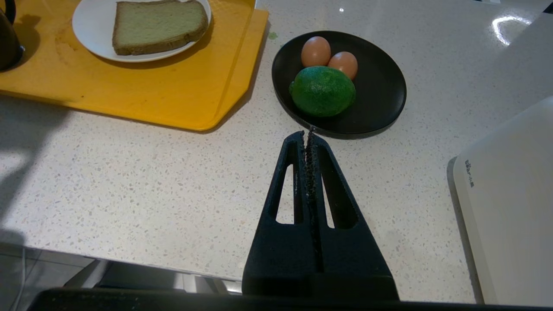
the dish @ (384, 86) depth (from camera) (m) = 0.423
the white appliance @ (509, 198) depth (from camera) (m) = 0.269
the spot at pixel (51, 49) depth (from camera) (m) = 0.403
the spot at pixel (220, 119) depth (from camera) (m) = 0.359
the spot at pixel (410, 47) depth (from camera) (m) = 0.485
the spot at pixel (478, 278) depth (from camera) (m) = 0.298
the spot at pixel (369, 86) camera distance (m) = 0.422
